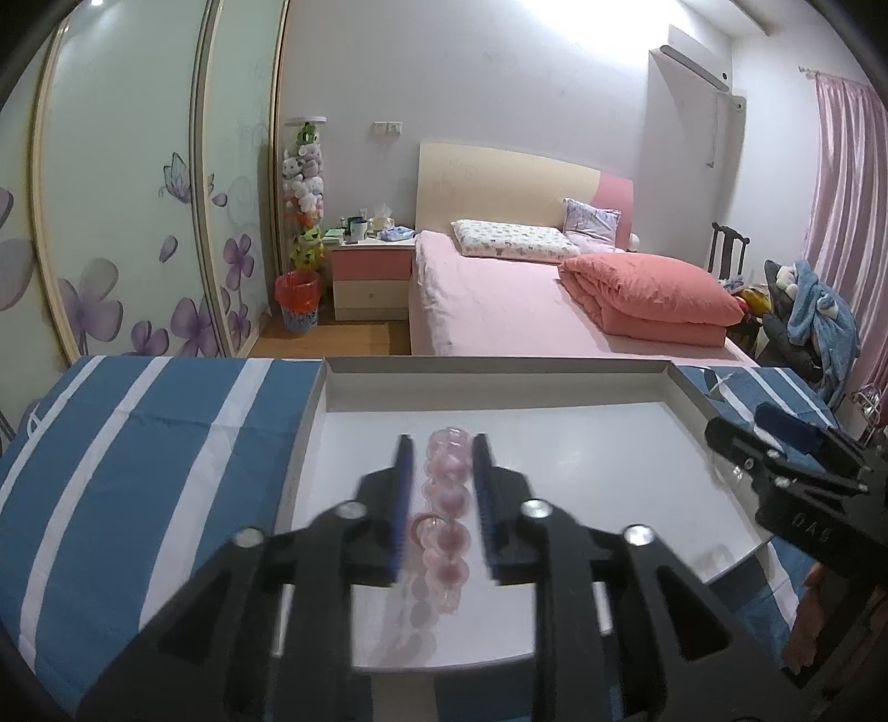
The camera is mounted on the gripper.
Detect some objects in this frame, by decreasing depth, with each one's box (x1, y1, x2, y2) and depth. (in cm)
- white patterned pillow: [563, 199, 622, 253]; 185.4 cm
- pink nightstand: [328, 239, 415, 320]; 175.9 cm
- plush toy: [291, 226, 324, 270]; 173.6 cm
- red trash bin: [275, 270, 320, 334]; 162.2 cm
- plush toy: [299, 193, 319, 214]; 160.3 cm
- white patterned pillow: [453, 219, 581, 263]; 159.5 cm
- plush toy: [290, 179, 311, 199]; 155.3 cm
- plush toy: [282, 156, 304, 180]; 148.5 cm
- plush toy: [297, 143, 323, 171]; 146.9 cm
- plush toy: [296, 122, 319, 146]; 142.8 cm
- pink bed: [410, 231, 756, 366]; 114.6 cm
- red folded quilt: [559, 254, 744, 347]; 97.6 cm
- white rectangular tray: [278, 357, 770, 671]; 23.5 cm

